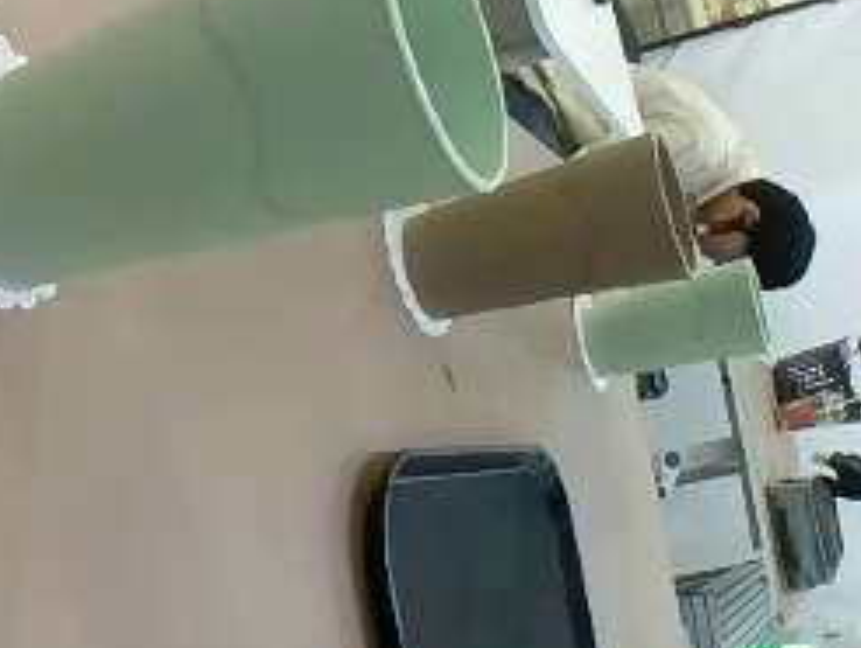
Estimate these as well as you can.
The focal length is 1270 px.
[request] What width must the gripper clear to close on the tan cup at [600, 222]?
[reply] That'd be about 0.067 m.
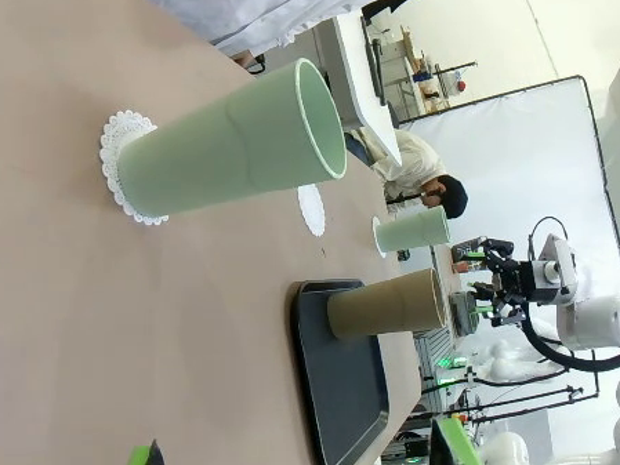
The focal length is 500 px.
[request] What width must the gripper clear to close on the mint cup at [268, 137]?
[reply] That'd be about 0.069 m.
